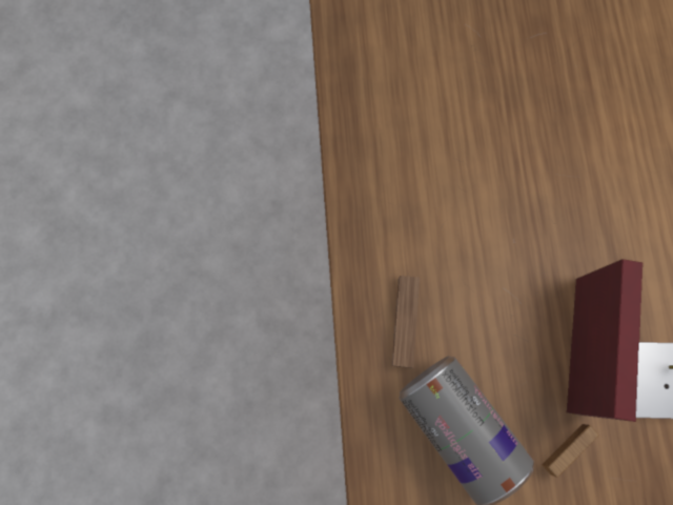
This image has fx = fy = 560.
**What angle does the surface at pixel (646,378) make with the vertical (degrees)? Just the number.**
90

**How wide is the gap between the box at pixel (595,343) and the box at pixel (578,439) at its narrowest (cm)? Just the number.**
0.8

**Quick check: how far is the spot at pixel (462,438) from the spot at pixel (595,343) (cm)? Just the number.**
15.5

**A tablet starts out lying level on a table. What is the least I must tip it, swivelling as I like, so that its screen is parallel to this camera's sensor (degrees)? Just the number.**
13

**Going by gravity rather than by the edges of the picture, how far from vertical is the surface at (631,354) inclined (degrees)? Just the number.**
90

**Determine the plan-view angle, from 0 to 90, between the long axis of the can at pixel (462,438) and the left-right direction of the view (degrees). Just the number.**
54

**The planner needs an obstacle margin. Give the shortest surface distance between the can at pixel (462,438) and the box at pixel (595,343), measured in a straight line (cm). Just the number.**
6.3

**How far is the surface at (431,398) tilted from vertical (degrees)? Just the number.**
68

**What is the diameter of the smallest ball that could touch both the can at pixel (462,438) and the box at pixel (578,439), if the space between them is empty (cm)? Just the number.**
2.4

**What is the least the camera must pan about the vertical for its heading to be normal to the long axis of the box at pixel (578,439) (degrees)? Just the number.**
41

